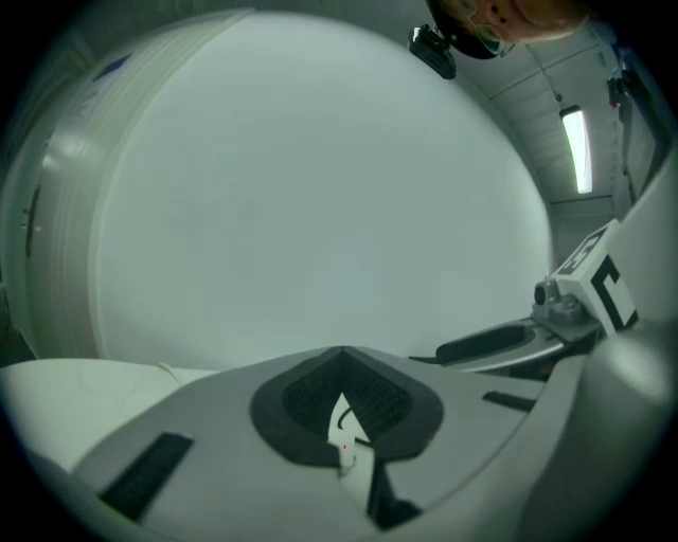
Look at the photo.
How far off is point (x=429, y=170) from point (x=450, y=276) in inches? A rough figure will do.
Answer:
10 inches
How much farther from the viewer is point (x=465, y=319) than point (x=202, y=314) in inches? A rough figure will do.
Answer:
7 inches
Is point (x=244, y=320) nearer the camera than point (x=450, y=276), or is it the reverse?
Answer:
point (x=244, y=320)
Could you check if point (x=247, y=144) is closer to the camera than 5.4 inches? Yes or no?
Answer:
no
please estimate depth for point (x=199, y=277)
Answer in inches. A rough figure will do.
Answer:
8 inches
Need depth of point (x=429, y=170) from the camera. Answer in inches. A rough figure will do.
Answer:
12 inches
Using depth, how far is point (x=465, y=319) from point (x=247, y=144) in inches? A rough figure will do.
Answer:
26 inches
